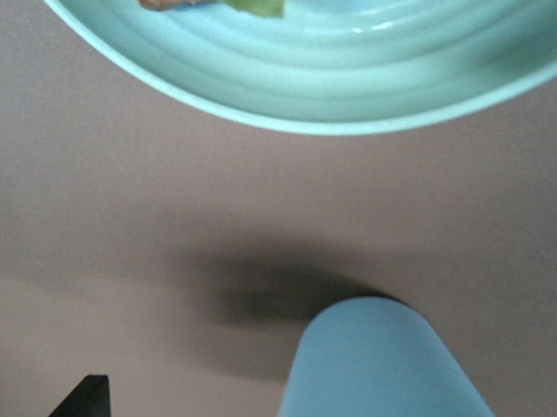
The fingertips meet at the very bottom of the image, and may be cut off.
**How far left/right must the TCP travel to sit in line with the pale green bowl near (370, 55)? A rough figure will do. Use a full sentence.**
For the fingers to line up with the pale green bowl, the hand should shift 4 cm to the right.

**To have my jaws aim straight at the pale green bowl, which way in my camera view: up or down? Use a full sentence.**
Going by the hand-eye camera, the hand must shift toward the pale green bowl up.

